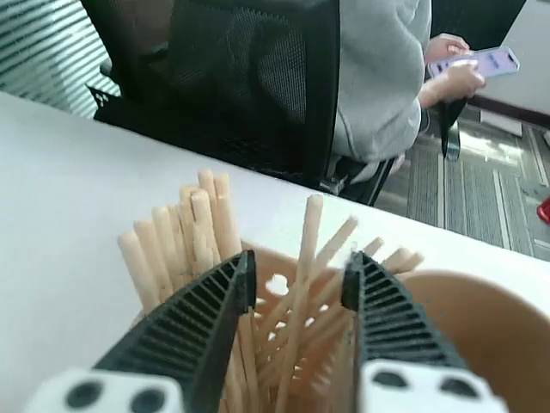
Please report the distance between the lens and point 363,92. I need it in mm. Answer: Somewhere near 523 mm.
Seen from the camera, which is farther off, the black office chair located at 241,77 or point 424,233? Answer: The black office chair located at 241,77 is the farther one.
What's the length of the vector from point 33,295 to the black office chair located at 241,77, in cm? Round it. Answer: The distance is about 32 cm.
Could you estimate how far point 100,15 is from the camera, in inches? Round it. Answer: Its depth is about 22 in.
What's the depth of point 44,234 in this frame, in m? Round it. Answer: It's about 0.35 m away.
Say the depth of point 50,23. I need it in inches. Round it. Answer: 33 in from the camera.
